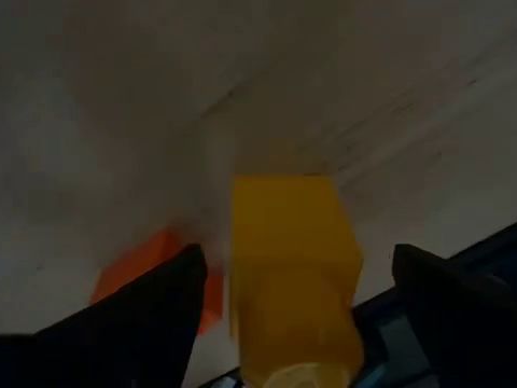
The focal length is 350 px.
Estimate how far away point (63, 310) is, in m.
0.14
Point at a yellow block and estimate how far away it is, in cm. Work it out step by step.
Location: (291, 253)
Edges: (229, 281), (358, 281)
Apparent size = 358 - 229 = 129 px
Real size ≈ 3.1 cm
Distance = focal length × real size / apparent size = 350 × 3.1 / 129 = 8.4 cm
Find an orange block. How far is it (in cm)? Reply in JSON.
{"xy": [136, 263], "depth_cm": 11.7}
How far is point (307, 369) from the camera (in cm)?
6.9
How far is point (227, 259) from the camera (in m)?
0.13
